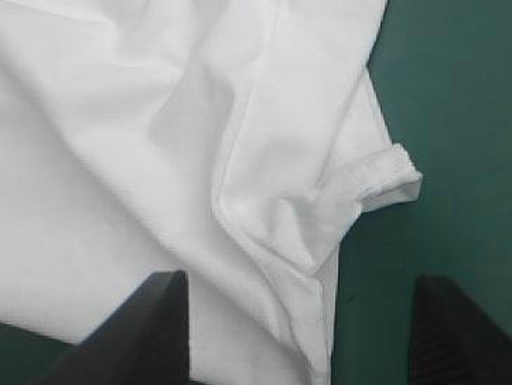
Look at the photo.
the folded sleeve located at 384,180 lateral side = Right.
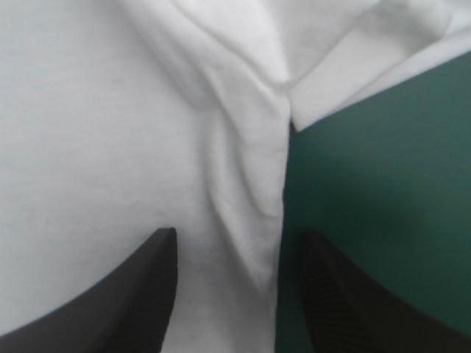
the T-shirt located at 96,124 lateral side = Left.
